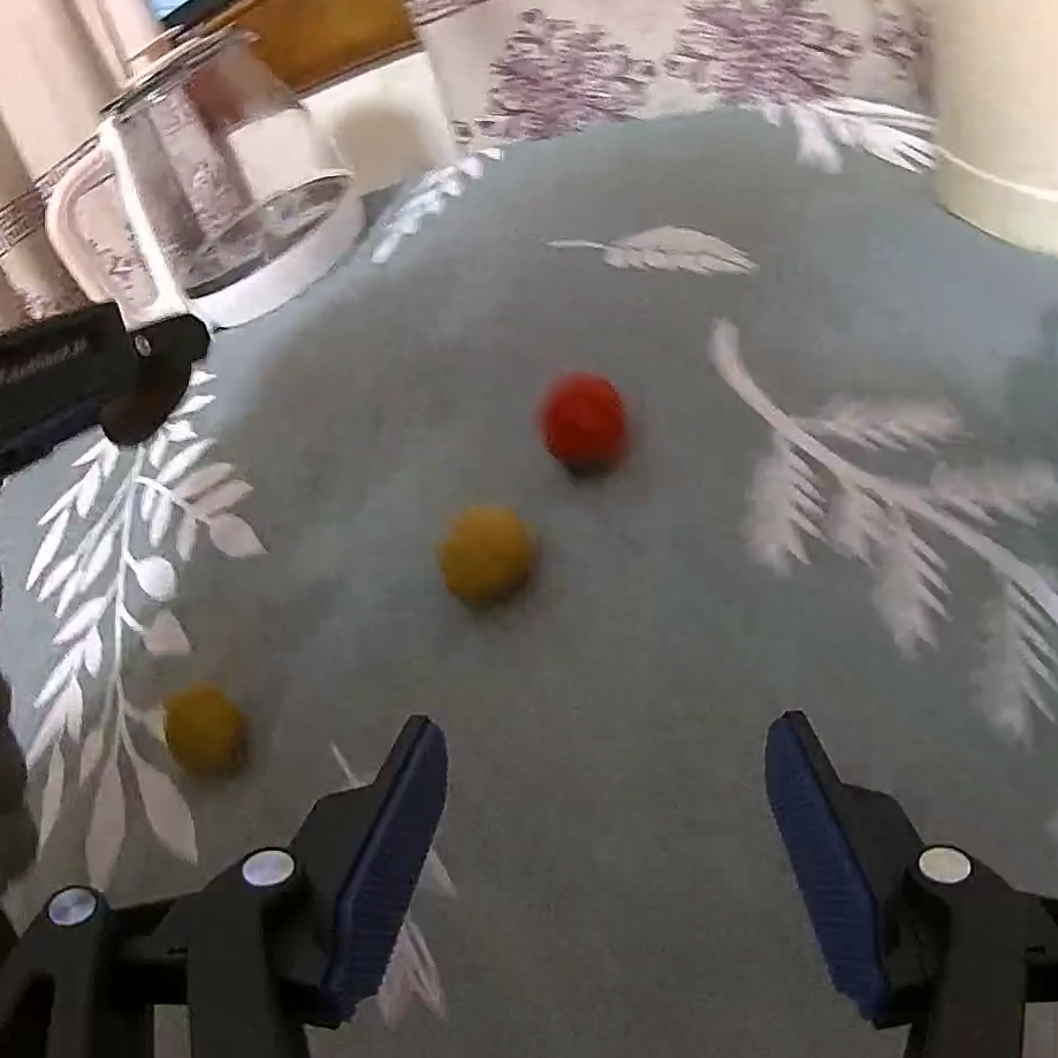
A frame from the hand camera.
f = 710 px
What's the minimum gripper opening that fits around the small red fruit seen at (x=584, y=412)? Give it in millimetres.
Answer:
My estimate is 26 mm.
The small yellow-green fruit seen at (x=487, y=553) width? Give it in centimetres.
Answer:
Approximately 2.5 cm.
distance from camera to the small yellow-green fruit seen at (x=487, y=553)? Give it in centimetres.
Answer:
Roughly 19.1 cm from the viewpoint.
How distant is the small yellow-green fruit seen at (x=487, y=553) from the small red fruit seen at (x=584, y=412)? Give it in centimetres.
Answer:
5.3 cm or so.
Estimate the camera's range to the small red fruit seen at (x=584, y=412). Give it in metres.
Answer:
Depth: 0.211 m.
